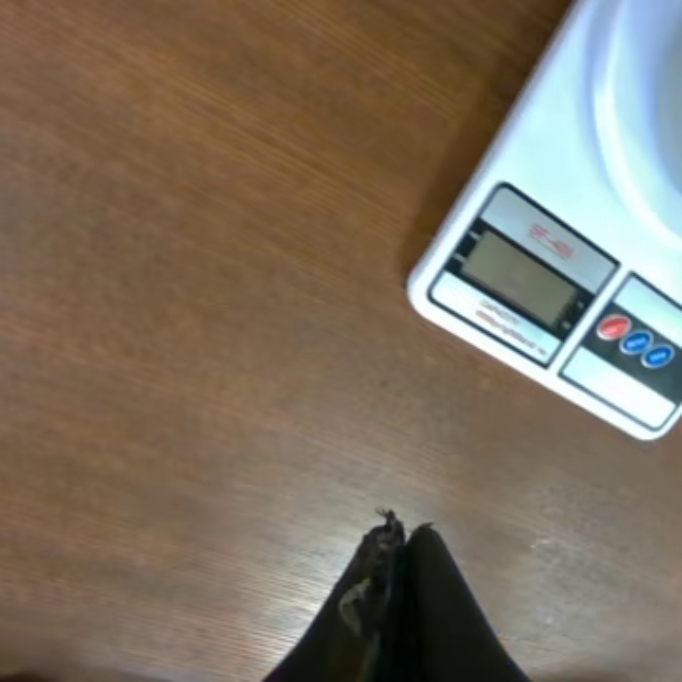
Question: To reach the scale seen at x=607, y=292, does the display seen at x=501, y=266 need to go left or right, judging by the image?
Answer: right

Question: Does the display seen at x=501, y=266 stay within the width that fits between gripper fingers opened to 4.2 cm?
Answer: yes

